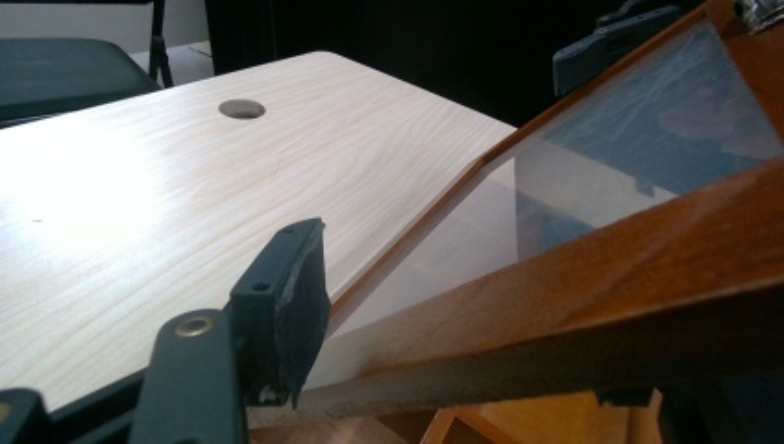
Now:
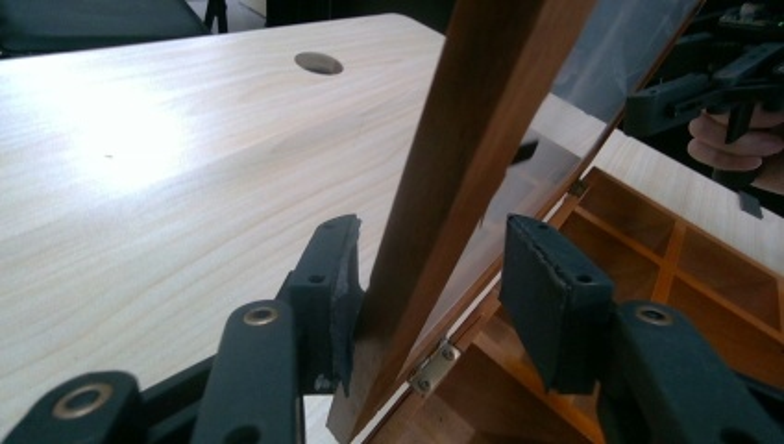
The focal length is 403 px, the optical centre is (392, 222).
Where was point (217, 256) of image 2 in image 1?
[140, 295]
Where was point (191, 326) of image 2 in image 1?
[115, 358]
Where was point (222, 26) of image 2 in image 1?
[166, 76]
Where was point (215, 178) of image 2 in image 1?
[140, 227]
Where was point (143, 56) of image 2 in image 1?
[72, 124]
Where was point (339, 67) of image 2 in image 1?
[262, 110]
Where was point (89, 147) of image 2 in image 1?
[20, 214]
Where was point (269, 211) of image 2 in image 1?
[189, 250]
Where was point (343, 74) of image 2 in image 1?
[264, 116]
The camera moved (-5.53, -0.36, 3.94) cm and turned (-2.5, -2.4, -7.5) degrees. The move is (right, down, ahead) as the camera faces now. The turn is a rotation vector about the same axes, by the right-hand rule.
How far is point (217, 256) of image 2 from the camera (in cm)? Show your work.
Same point in image 1: (140, 295)
Lens distortion: small
Corrected for the turn = (140, 295) rotated by (2.5, 2.4, 7.5) degrees = (158, 244)
Shift in x = 158 - 217 = -59 px
Pixels from centre = 158 - 392 = -234 px
Depth = (focal length · move right - pixels from centre · move ahead) / shift = (403 · (-5.53) - (-234) · 3.94) / (-59) = (-2228.59 - (-921.96)) / (-59) = -1306.63 / (-59) = 22.1 cm
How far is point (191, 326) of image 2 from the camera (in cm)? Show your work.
Same point in image 1: (115, 358)
Lens distortion: small
Corrected for the turn = (115, 358) rotated by (2.5, 2.4, 7.5) degrees = (129, 301)
Shift in x = 129 - 191 = -62 px
Pixels from centre = 129 - 392 = -263 px
Depth = (focal length · move right - pixels from centre · move ahead) / shift = (403 · (-5.53) - (-263) · 3.94) / (-62) = (-2228.59 - (-1036.22)) / (-62) = -1192.37 / (-62) = 19.2 cm
